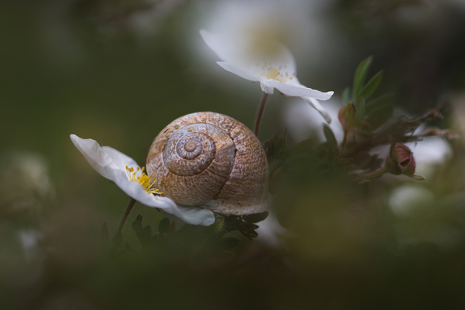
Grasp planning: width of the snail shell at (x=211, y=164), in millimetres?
23
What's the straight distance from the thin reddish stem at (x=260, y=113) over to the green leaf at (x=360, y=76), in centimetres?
2.5
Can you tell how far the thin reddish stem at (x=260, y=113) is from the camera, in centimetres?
8.8
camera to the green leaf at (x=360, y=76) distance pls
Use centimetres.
8.8
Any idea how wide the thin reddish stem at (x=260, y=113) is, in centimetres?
0.1
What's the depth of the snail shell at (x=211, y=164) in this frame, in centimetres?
6.8
